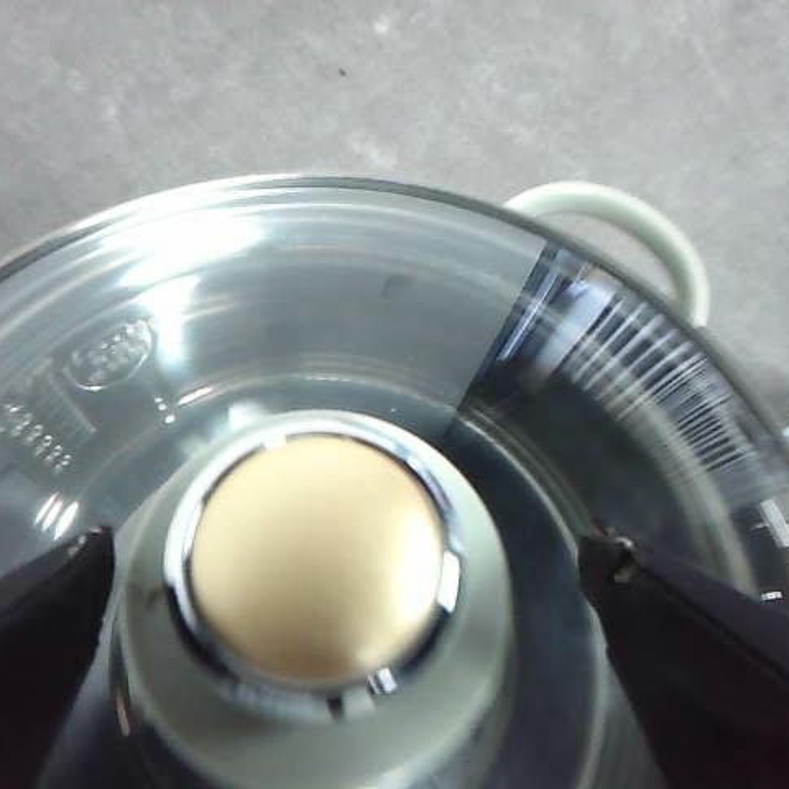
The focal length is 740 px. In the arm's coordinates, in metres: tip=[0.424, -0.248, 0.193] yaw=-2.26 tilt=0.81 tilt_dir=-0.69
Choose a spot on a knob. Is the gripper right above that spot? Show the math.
Knob: at (324, 558)
Spot straight below the gripper: (350, 546)
Offset right in the image ≈ -0.004 m
Offset up in the image ≈ -0.005 m
Image right, in the arm's axes = (cos(yaw), sin(yaw)) = (cos(-2.26), sin(-2.26)) = (-0.636, -0.772)
Image up, in the arm's axes = (-sin(yaw), cos(yaw)) = (0.772, -0.636)
Move = offset right * image right + offset up * image up = -0.004 * (-0.636, -0.772) + (-0.005) * (0.772, -0.636) = (-0.001, 0.006) m
Target = tip + move = (0.424, -0.248) + (-0.001, 0.006) = (0.423, -0.242) m
Length of the move = sqrt((-0.001)^2 + 0.006^2) = 0.006 m
Lined up (within 0.02 m)? 0.006 < 0.02, so yes
